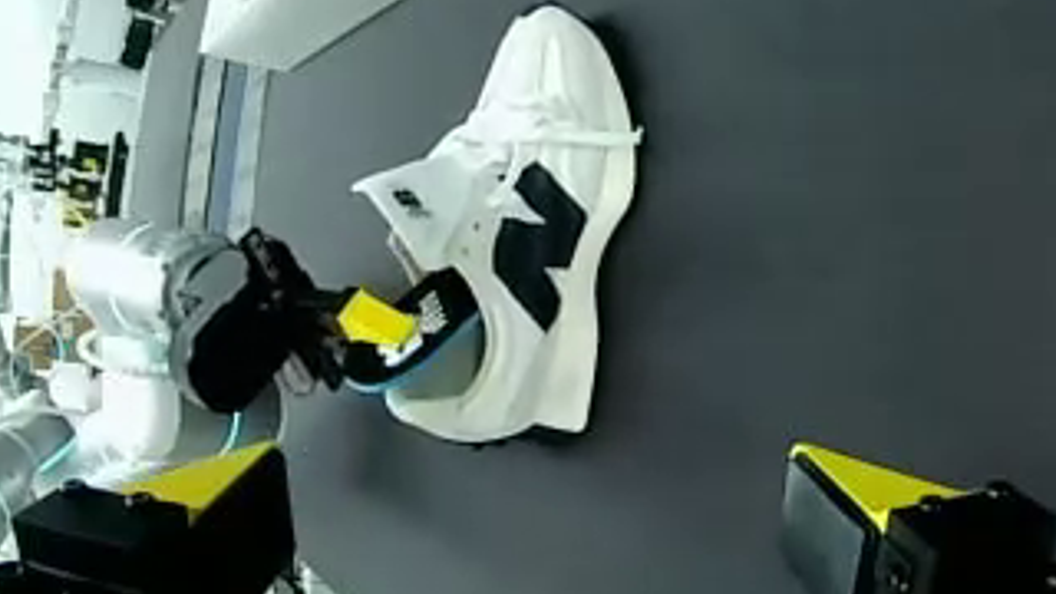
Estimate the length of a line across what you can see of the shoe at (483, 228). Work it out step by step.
True size: about 14.2 cm
Opposite edges: (394, 240), (623, 211)
Size in pixels = sqrt((623 - 394)^2 + (240 - 211)^2) = 231 px
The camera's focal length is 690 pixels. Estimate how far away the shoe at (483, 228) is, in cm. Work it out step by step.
Depth = focal length * true size / size in pixels = 690 * 14.2 / 231 = 42.4 cm
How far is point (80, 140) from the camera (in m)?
3.535
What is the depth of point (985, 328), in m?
0.262
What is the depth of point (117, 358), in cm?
49.7
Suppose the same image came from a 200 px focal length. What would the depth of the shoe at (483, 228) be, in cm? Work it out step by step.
Depth = focal length * true size / size in pixels = 200 * 14.2 / 231 = 12.3 cm
